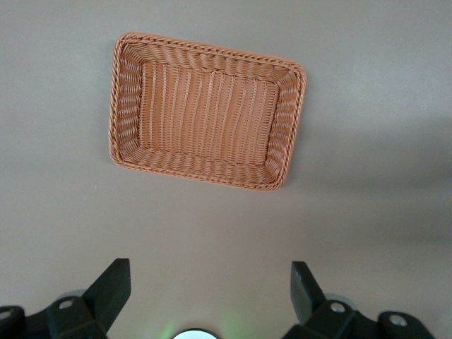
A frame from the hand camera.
(1) Measure longest side of the brown basket. A rough figure will do. Write numbers in words.
Solution: Fourteen inches
(2) Would the brown basket go between two walls 4 inches apart? Return a boolean.
Solution: False
(3) I'd like the distance from the camera to the brown basket. A rough figure will do. Write numbers in words.
Solution: Twenty inches
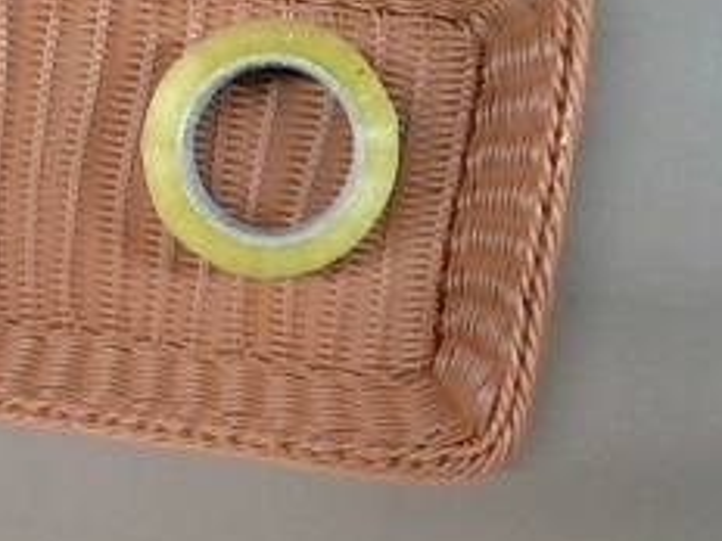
(4) Would the tape go between two walls 3 inches apart? Return a boolean.
Solution: False
(5) I'd like the distance from the camera to the tape. A rough figure will do. Write numbers in words.
Solution: Twenty-two inches
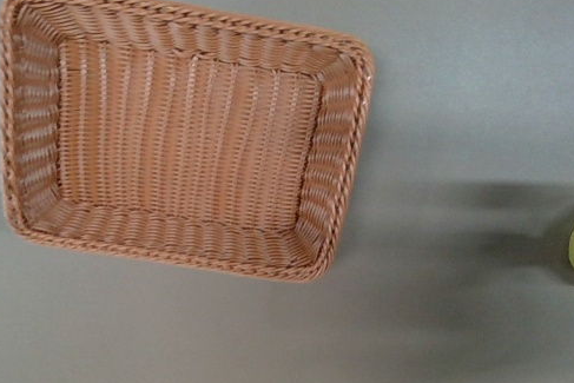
(6) Would the empty brown wicker basket go between two walls 5 inches apart? Return a boolean.
Solution: False
(7) I'd like the distance from the camera to the empty brown wicker basket. A rough figure will do. Write numbers in words.
Solution: Sixteen inches
